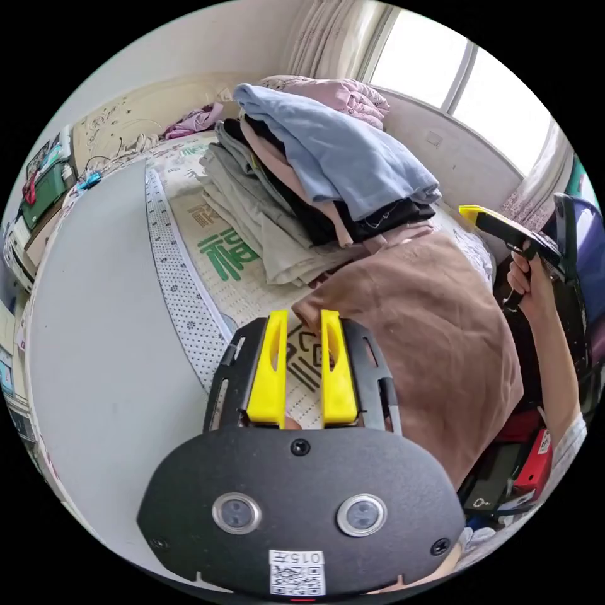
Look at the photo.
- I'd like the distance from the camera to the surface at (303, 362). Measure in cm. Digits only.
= 17.8
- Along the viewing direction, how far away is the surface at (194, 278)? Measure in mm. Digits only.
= 196
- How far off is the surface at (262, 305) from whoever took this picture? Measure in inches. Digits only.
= 7.9
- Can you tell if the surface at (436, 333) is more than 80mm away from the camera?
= yes
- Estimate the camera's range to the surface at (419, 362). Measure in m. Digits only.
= 0.141
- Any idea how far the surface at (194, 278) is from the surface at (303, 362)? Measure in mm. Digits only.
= 167
